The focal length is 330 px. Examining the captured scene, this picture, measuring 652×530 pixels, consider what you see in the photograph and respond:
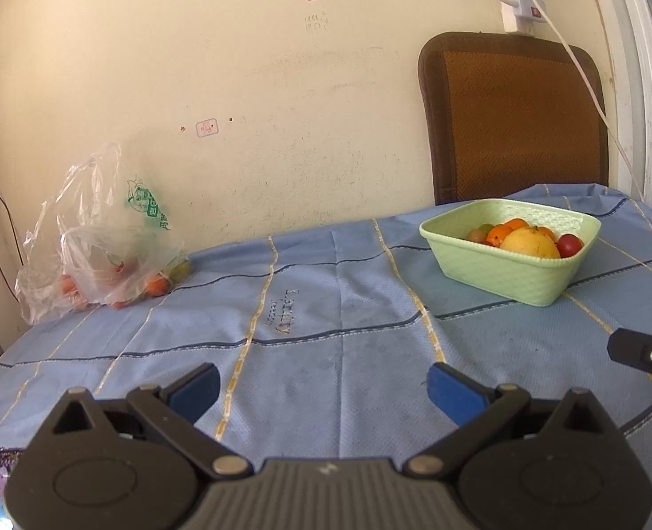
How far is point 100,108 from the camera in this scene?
1.379 ft

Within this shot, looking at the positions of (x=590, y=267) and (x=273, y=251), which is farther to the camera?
(x=273, y=251)

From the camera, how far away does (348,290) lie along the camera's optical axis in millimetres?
344

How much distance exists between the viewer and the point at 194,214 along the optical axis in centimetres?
50.8

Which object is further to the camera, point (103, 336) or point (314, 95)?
point (314, 95)

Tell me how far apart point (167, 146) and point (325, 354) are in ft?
1.363

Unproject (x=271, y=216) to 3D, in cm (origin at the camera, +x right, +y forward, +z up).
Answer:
(-8.5, 51.5, 7.7)

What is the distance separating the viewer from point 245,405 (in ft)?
0.715

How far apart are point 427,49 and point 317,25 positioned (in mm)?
162

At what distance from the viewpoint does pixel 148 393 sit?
82 mm

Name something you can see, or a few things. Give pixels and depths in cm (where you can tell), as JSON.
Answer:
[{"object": "blue cloth", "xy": [342, 322], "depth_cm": 29.7}, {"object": "large yellow-orange fruit", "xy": [531, 244], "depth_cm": 25.1}, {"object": "pale green basket", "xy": [497, 275], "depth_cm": 27.1}, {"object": "clear plastic bag", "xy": [98, 251]}, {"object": "white cable", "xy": [586, 81]}]

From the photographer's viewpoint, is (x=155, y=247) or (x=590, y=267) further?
(x=155, y=247)

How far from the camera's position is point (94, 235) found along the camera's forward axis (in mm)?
383

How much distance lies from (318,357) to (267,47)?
42.8 cm

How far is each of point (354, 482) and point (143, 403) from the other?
0.203 ft

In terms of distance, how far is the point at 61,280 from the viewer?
16.39 inches

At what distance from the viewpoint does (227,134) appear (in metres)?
0.459

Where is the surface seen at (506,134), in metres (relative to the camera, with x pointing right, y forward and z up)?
(0.280, 0.435, 0.209)
